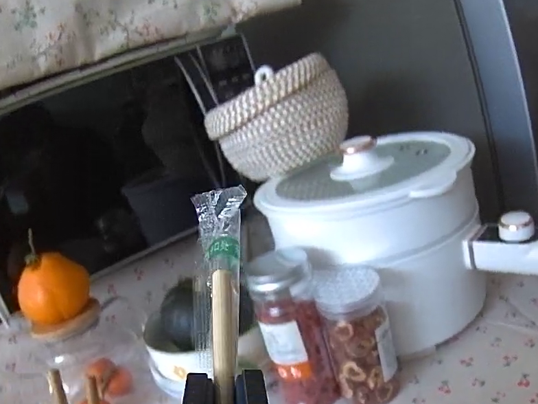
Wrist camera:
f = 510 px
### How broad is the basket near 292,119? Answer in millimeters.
Around 162 millimeters.

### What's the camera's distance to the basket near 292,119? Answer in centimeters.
Around 53.8 centimeters.

